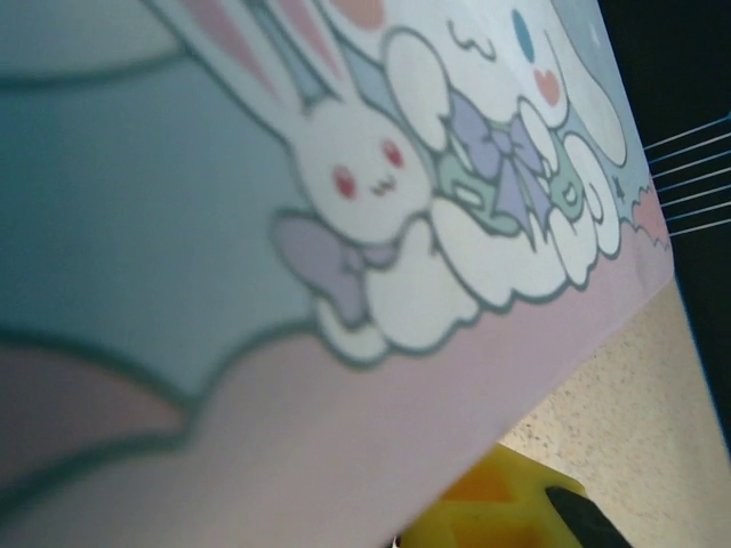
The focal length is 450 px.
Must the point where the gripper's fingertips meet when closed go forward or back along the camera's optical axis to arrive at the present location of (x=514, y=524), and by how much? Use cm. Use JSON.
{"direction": "back", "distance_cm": 3.9}

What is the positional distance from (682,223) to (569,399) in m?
0.423

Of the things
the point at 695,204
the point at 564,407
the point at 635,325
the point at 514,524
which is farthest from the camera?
the point at 695,204

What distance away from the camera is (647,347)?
0.336 m

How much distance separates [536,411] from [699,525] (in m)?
0.246

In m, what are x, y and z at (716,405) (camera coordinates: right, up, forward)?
(0.402, -0.151, 0.503)

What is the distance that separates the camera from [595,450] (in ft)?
0.746

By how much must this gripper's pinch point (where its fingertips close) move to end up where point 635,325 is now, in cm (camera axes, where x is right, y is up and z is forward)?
(20.0, -0.5, 23.4)

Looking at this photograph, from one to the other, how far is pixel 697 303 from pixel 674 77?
0.267 metres

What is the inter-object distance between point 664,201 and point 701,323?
0.150 metres

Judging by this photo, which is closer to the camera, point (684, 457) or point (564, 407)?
point (564, 407)

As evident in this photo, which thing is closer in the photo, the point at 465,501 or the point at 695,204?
the point at 465,501

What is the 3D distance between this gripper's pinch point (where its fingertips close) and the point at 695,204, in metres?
0.576

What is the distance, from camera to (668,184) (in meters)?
0.527

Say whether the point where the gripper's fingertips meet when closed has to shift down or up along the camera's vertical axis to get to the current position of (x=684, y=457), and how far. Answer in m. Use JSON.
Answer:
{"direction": "down", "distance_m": 0.107}

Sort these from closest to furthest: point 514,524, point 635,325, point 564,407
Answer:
point 514,524
point 564,407
point 635,325

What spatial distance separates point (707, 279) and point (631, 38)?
31.0 centimetres

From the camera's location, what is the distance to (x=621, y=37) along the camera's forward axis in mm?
556

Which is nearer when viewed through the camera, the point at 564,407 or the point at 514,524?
the point at 514,524

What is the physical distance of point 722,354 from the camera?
0.499 metres

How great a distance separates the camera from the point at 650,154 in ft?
1.767

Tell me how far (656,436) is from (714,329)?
0.287 meters

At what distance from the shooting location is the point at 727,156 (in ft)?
1.603

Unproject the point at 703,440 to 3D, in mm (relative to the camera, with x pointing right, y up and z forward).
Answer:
(300, -148, 391)

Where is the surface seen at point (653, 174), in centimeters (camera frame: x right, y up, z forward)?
(35.2, 12.1, 53.7)

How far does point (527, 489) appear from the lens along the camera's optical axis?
0.200 feet

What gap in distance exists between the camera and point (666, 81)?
524 mm
